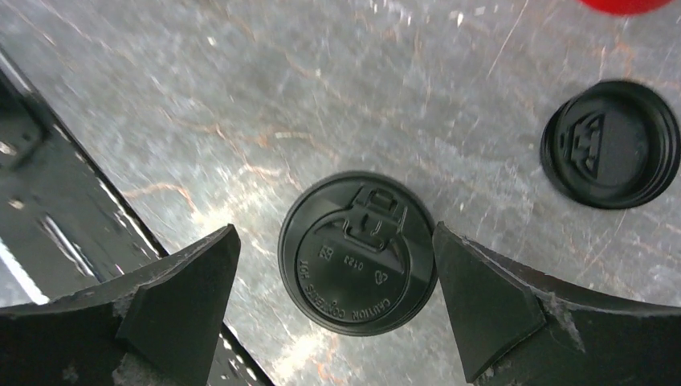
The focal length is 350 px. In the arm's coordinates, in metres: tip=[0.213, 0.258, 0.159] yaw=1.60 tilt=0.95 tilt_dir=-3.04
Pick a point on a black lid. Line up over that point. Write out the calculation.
Black lid: pixel (356, 237)
Where the gripper would land: (342, 229)
Offset right in the picture ≈ 0.007 m
Offset up in the picture ≈ -0.004 m
Picture right, in the arm's axes = (cos(yaw), sin(yaw)) = (cos(1.60), sin(1.60)) = (-0.029, 1.000)
Picture up, in the arm's axes = (-sin(yaw), cos(yaw)) = (-1.000, -0.029)
Move = offset right × picture right + offset up × picture up = 0.007 × (-0.029, 1.000) + (-0.004) × (-1.000, -0.029) = (0.004, 0.007) m
Target = tip + move = (0.213, 0.258) + (0.004, 0.007) = (0.217, 0.265) m
Distance to move = √(0.004² + 0.007²) = 0.008 m
Lined up to begin with (within 0.02 m)? 0.008 < 0.02, so yes
